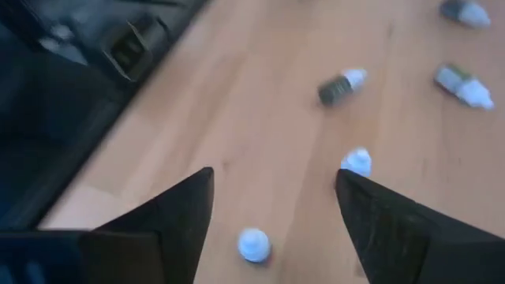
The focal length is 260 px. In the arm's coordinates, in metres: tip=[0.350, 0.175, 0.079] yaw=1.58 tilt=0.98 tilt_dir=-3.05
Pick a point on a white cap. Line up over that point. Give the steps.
White cap: pixel (253, 239)
Going straight down, the gripper lands at: (281, 237)
Gap right in the image ≈ -0.015 m
Gap up in the image ≈ -0.011 m
Image right, in the arm's axes = (cos(yaw), sin(yaw)) = (cos(1.58), sin(1.58)) = (-0.009, 1.000)
Image up, in the arm's axes = (-sin(yaw), cos(yaw)) = (-1.000, -0.009)
Move = gap right * image right + gap up * image up = -0.015 * (-0.009, 1.000) + (-0.011) * (-1.000, -0.009) = (0.011, -0.015) m
Goal = tip + move = (0.350, 0.175) + (0.011, -0.015) = (0.361, 0.160) m
Distance to move = sqrt(0.011^2 + (-0.015)^2) = 0.019 m
Lined up before moving (within 0.02 m)? 0.019 < 0.02, so yes
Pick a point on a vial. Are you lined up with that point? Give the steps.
Vial: pixel (474, 16)
Going straight down, the gripper lands at: (281, 237)
Gap right in the image ≈ 0.206 m
Gap up in the image ≈ 0.201 m
Image right, in the arm's axes = (cos(yaw), sin(yaw)) = (cos(1.58), sin(1.58)) = (-0.009, 1.000)
Image up, in the arm's axes = (-sin(yaw), cos(yaw)) = (-1.000, -0.009)
Move = gap right * image right + gap up * image up = 0.206 * (-0.009, 1.000) + 0.201 * (-1.000, -0.009) = (-0.203, 0.204) m
Goal = tip + move = (0.350, 0.175) + (-0.203, 0.204) = (0.147, 0.379) m
Distance to move = sqrt((-0.203)^2 + 0.204^2) = 0.288 m
Lined up (within 0.02 m)? 0.288 >= 0.02, so no
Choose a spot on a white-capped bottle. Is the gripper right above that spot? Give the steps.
White-capped bottle: pixel (456, 81)
Going straight down, the gripper lands at: (281, 237)
Gap right in the image ≈ 0.154 m
Gap up in the image ≈ 0.116 m
Image right, in the arm's axes = (cos(yaw), sin(yaw)) = (cos(1.58), sin(1.58)) = (-0.009, 1.000)
Image up, in the arm's axes = (-sin(yaw), cos(yaw)) = (-1.000, -0.009)
Move = gap right * image right + gap up * image up = 0.154 * (-0.009, 1.000) + 0.116 * (-1.000, -0.009) = (-0.117, 0.153) m
Goal = tip + move = (0.350, 0.175) + (-0.117, 0.153) = (0.233, 0.328) m
Distance to move = sqrt((-0.117)^2 + 0.153^2) = 0.193 m
Lined up (within 0.02 m)? 0.193 >= 0.02, so no
